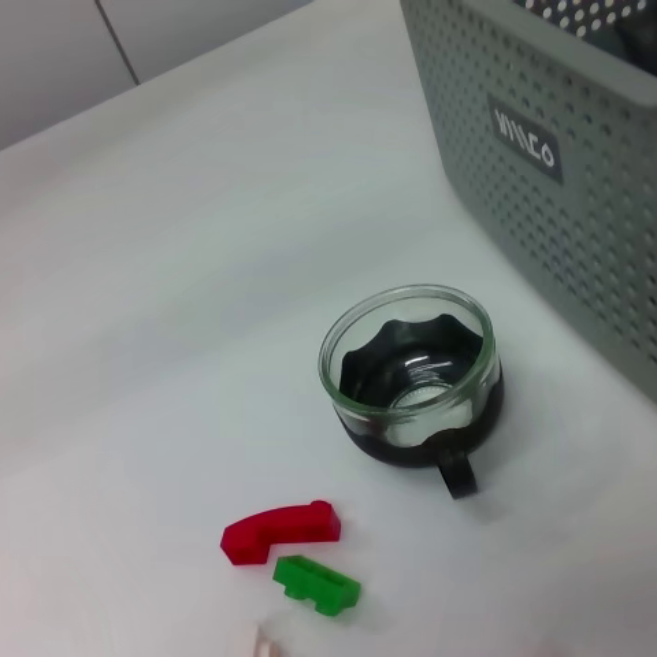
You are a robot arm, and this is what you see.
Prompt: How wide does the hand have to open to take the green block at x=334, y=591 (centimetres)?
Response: About 1.4 cm.

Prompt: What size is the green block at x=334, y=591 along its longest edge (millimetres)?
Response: Somewhere around 34 mm.

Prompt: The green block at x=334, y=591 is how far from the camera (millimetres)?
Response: It's about 318 mm away.

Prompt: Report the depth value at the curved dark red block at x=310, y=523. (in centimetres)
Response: I'd estimate 34.3 cm.

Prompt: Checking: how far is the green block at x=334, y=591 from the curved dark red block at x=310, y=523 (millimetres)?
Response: 34 mm or so.

